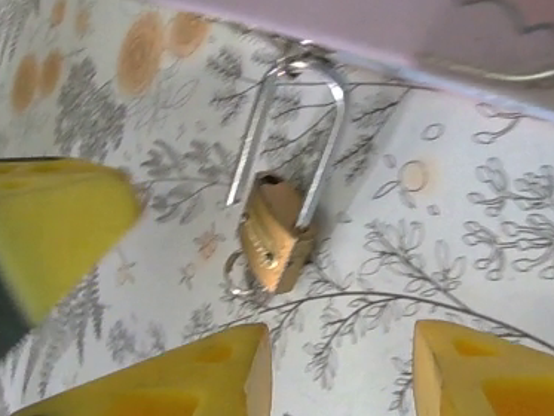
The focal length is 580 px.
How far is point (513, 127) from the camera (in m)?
0.147
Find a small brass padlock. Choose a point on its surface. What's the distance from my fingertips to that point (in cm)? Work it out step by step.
Where the fingertips would meet: pixel (342, 351), depth ≈ 9.3 cm
Small brass padlock: pixel (277, 226), depth ≈ 17.7 cm
Ahead = object depth - fingertip depth = 17.7 - 9.3 = 8.4 cm
Right of the fingertips ≈ -1.9 cm
Down from the fingertips ≈ -0.6 cm
Total distance = √(ahead² + right² + down²) = √(8.4² + (-1.9)² + (-0.6)²) = 8.6 cm
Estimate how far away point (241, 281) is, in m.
0.206
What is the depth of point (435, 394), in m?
0.075
